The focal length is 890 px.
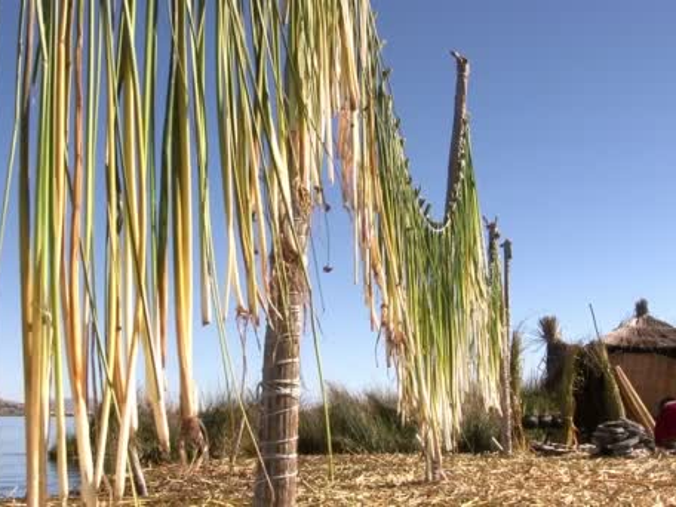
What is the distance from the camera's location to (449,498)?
14.9 feet

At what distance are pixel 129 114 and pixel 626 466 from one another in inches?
250

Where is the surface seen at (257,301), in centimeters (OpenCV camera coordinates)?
(-10, 6, 107)

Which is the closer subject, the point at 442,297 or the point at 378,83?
the point at 378,83

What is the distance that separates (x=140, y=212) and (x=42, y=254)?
150 mm

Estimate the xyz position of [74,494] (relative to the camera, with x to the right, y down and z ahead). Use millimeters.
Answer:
(-1580, 1446, 5314)

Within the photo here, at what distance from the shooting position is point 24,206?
750 millimetres

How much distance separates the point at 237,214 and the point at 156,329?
0.74 ft

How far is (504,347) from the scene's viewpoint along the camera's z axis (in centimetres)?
710

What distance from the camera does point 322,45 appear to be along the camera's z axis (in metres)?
1.57

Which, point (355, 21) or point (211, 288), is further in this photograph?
point (355, 21)

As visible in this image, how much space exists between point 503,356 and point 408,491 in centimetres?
255

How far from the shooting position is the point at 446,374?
4.45 metres

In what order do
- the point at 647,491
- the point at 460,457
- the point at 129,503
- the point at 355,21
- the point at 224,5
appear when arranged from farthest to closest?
the point at 460,457 → the point at 647,491 → the point at 129,503 → the point at 355,21 → the point at 224,5

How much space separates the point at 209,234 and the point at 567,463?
6637 millimetres

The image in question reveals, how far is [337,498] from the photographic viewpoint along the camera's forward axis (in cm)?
434

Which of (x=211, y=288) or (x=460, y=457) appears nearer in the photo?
(x=211, y=288)

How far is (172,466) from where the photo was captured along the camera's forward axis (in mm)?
6886

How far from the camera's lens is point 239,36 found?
1.07 m

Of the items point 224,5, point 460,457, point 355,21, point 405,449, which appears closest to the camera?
point 224,5

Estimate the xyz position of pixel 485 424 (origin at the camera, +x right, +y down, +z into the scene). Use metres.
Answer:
(1.72, 2.00, 10.41)

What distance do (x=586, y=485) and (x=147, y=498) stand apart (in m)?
2.56

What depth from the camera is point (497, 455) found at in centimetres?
831
